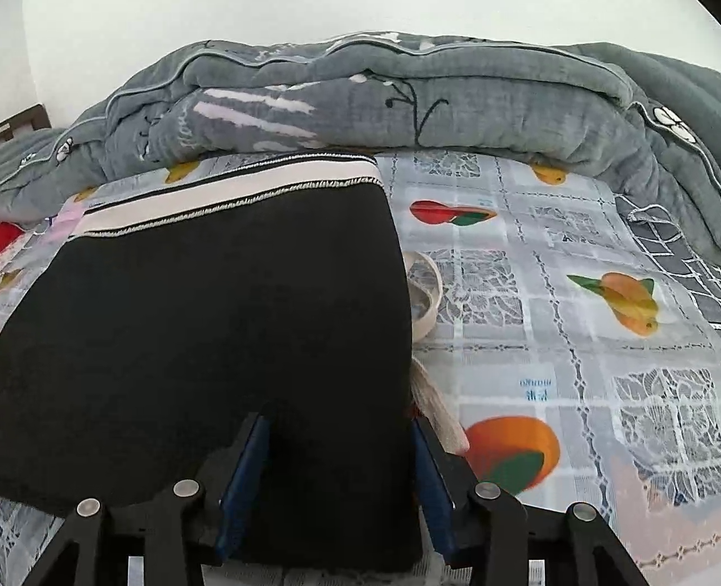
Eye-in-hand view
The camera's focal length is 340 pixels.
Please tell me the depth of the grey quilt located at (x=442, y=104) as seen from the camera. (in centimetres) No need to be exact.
33
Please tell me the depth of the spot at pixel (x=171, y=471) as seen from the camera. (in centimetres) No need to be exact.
10
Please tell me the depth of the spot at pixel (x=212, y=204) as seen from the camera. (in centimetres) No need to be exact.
21
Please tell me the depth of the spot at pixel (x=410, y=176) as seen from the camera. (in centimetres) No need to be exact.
37
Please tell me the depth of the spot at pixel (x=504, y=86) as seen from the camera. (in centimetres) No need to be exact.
30
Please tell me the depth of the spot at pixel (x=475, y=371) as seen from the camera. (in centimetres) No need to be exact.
16
